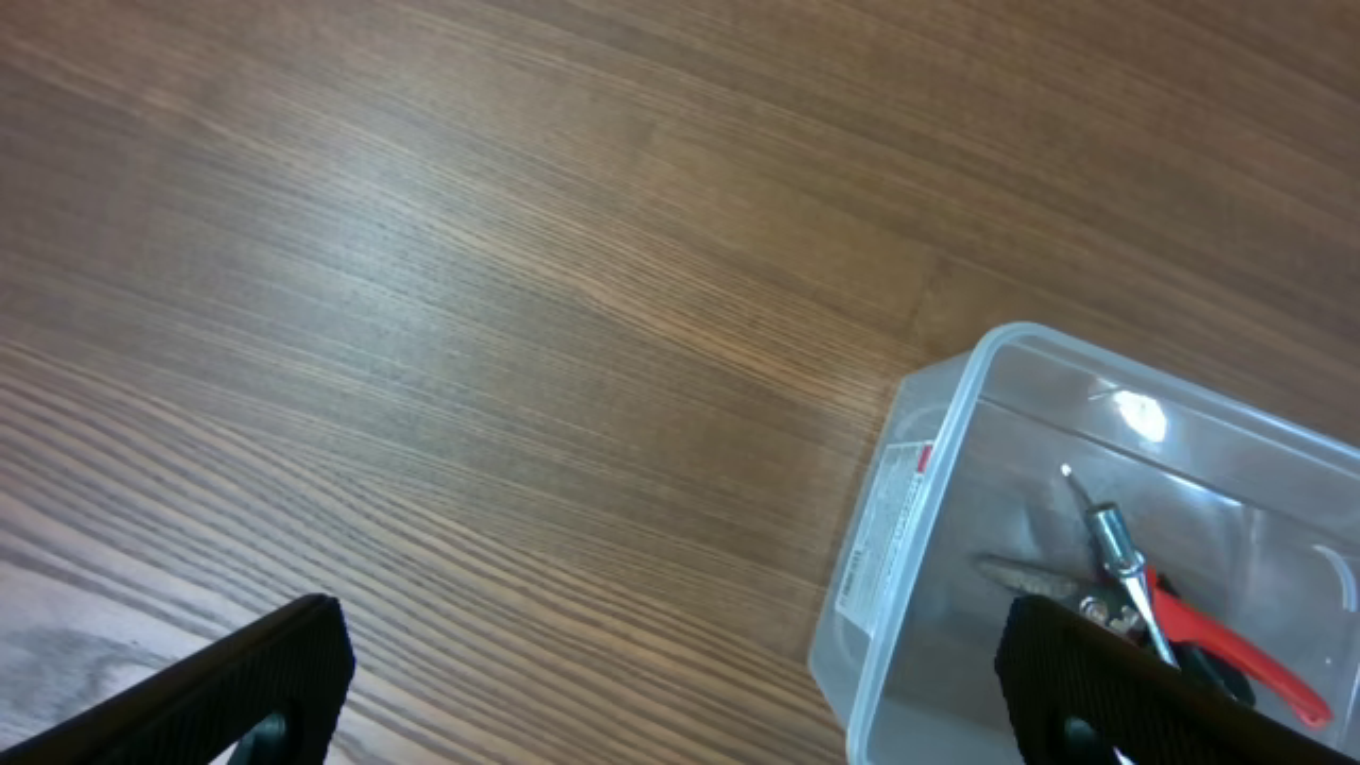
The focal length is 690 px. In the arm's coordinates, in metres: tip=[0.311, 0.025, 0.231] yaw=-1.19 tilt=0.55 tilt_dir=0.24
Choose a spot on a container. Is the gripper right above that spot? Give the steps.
Container: at (1235, 487)
Where the gripper would land: (634, 498)
Error right in the image ~ 0.323 m
Error up in the image ~ 0.007 m
Image right, in the arm's axes = (cos(yaw), sin(yaw)) = (cos(-1.19), sin(-1.19)) = (0.372, -0.928)
Image up, in the arm's axes = (-sin(yaw), cos(yaw)) = (0.928, 0.372)
Move = error right * image right + error up * image up = 0.323 * (0.372, -0.928) + 0.007 * (0.928, 0.372) = (0.127, -0.297) m
New position = tip + move = (0.311, 0.025) + (0.127, -0.297) = (0.438, -0.272) m
Distance to move = sqrt(0.127**2 + (-0.297)**2) = 0.323 m
Lined up (within 0.02 m)? 0.323 >= 0.02, so no
